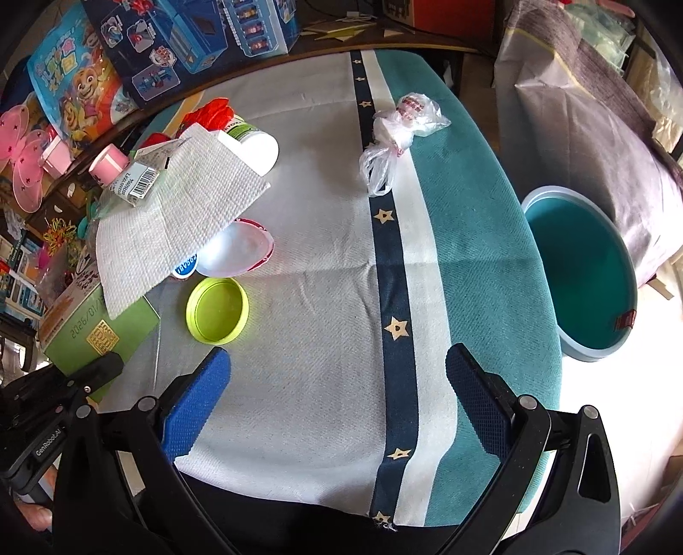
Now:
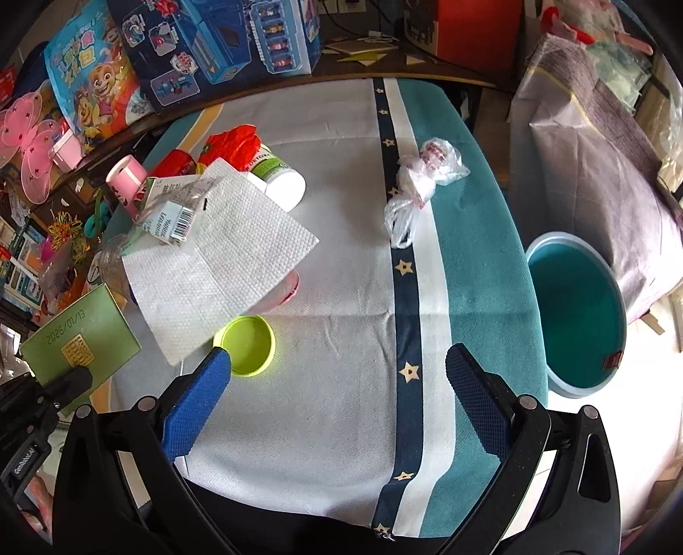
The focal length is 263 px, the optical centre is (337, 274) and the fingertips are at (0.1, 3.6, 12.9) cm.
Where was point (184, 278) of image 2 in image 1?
[139, 234]
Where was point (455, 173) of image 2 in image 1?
[434, 123]
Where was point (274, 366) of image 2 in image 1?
[247, 330]
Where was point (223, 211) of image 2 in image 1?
[188, 169]
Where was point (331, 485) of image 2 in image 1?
[315, 466]
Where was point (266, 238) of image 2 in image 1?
[220, 189]
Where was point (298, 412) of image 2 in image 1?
[273, 381]
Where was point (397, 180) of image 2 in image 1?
[373, 134]
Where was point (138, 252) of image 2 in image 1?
[109, 218]
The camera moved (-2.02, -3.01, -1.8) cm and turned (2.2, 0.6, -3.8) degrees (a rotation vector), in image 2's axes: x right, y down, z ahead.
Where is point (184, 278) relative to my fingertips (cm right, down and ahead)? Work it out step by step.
Same point in image 1: (139, 234)
Lens distortion: too large to triangulate
Depth ≈ 15.4 cm
Right of the camera ≈ -10.2 cm
Down from the camera ≈ 0.2 cm
Offset = (right, down, depth) − fingertips = (-10.2, 0.2, 15.4) − (0.1, 3.6, 12.9) = (-10.3, -3.4, 2.5) cm
Would the fingertips close on that exact spot? no
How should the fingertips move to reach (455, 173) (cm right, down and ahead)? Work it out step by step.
Same point in image 1: (434, 123)
Lens distortion: too large to triangulate
Depth ≈ 24.8 cm
Right of the camera ≈ 12.7 cm
Down from the camera ≈ -10.9 cm
Offset = (right, down, depth) − fingertips = (12.7, -10.9, 24.8) − (0.1, 3.6, 12.9) = (12.6, -14.5, 11.9) cm
Would the fingertips close on that exact spot? no
